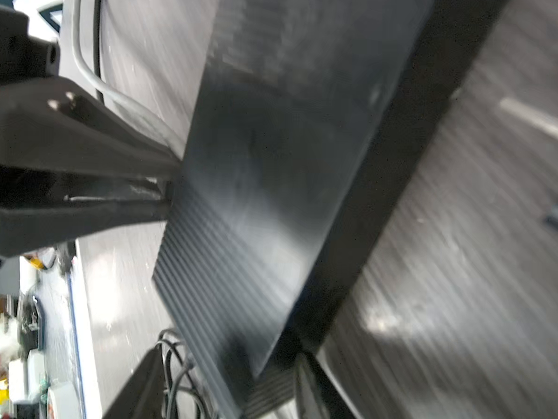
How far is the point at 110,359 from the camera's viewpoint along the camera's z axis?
0.864 feet

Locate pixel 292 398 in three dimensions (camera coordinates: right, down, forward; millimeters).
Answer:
(3, 59, 112)

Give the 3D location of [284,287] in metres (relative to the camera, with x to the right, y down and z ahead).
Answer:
(0.000, 0.019, 0.085)

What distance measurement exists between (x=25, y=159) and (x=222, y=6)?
8.1 centimetres

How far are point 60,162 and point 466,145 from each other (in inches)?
4.77

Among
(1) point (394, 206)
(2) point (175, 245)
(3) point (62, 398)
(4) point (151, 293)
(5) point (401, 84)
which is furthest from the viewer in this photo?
(3) point (62, 398)

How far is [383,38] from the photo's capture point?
6.5 cm

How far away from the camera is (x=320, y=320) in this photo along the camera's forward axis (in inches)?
3.77

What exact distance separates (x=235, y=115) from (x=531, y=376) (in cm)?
8.7

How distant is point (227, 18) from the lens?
3.68 inches

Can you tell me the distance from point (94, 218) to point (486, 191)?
0.415ft

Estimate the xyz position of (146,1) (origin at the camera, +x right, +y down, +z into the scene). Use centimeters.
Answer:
(-8.8, -13.0, 18.9)

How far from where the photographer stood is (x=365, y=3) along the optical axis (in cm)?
6.6

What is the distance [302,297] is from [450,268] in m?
0.034

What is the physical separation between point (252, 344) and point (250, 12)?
0.090 meters

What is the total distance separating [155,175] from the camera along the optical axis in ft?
0.414

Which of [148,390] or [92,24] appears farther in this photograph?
[92,24]

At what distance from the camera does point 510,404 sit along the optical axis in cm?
7.4

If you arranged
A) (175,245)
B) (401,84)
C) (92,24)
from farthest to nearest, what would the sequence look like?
(92,24) → (175,245) → (401,84)

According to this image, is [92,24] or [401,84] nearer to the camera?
[401,84]

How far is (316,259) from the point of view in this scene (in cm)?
7.9

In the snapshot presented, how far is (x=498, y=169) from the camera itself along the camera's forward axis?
72 millimetres

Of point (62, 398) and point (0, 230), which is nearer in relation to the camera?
point (0, 230)
